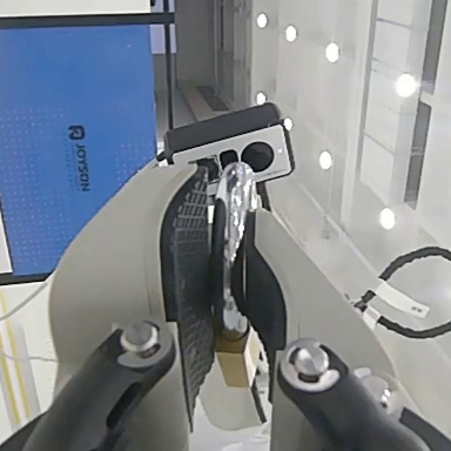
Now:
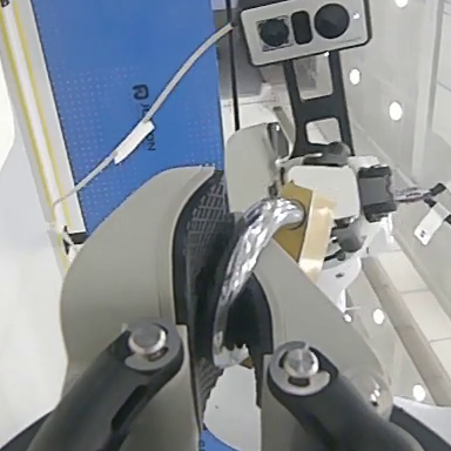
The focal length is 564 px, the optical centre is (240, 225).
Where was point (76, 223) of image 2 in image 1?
[3, 263]
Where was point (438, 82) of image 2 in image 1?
[366, 134]
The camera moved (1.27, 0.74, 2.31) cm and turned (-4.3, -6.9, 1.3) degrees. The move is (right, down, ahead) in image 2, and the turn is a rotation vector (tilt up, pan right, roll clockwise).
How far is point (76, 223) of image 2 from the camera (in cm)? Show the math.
Same point in image 1: (3, 263)
Lens distortion: small
Corrected for the turn = (3, 263) rotated by (4.3, 6.9, -1.3) degrees = (80, 224)
Parallax in x = 80 - 76 = 4 px, too small to triangulate
Estimated depth: about 359.1 cm
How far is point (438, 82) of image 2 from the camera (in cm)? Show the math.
Same point in image 1: (366, 134)
Lens distortion: small
Corrected for the turn = (366, 134) rotated by (4.3, 6.9, -1.3) degrees = (440, 82)
Parallax in x = 440 - 438 = 2 px, too small to triangulate
Estimated depth: about 626.1 cm
